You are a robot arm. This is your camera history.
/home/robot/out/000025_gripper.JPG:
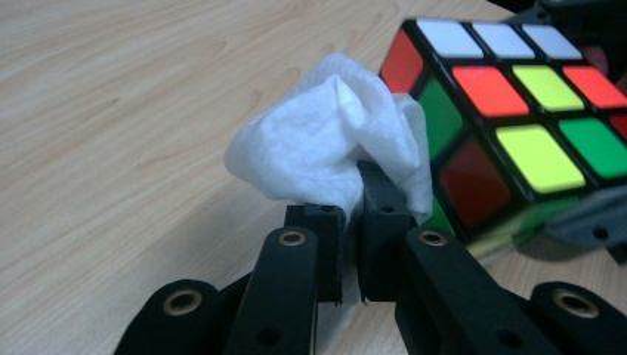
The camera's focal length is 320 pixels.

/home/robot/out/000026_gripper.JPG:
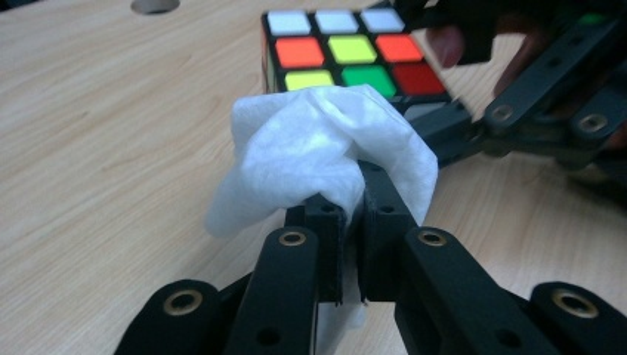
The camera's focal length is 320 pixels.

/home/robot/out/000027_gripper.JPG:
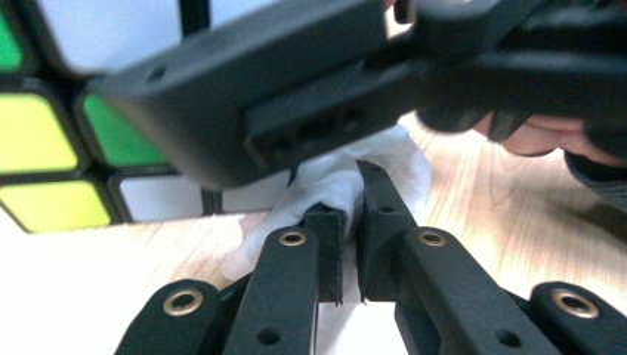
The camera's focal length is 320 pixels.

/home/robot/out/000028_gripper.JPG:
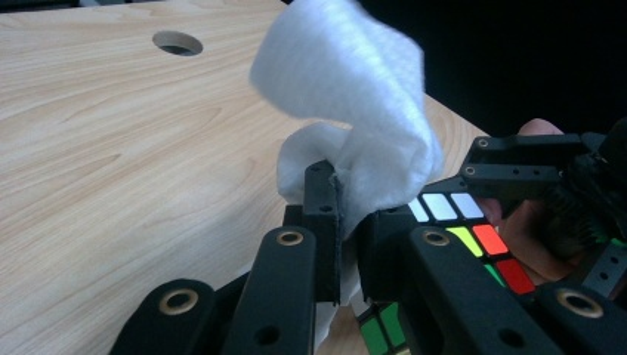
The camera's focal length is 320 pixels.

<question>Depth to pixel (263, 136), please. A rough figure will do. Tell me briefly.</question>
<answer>That's 284 millimeters.</answer>
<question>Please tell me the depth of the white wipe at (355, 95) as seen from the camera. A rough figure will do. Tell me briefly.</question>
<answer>Estimated at 90 millimeters.</answer>
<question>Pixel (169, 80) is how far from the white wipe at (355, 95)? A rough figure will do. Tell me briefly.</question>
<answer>It's about 257 millimeters.</answer>
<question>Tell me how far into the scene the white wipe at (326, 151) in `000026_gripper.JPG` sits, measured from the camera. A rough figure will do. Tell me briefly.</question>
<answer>Its depth is about 95 millimeters.</answer>
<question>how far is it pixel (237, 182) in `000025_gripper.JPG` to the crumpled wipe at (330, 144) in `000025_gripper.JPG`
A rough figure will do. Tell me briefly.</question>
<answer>Looks like 110 millimeters.</answer>
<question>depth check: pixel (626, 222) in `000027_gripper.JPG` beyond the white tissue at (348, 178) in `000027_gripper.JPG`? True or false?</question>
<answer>true</answer>
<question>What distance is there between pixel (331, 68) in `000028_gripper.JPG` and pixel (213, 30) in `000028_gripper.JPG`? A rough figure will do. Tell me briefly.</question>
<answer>It's about 347 millimeters.</answer>
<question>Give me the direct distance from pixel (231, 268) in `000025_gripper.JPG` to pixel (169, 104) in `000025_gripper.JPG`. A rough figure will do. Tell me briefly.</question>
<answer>~126 millimeters</answer>
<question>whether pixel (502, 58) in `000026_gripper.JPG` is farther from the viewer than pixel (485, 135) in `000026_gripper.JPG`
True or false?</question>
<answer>true</answer>
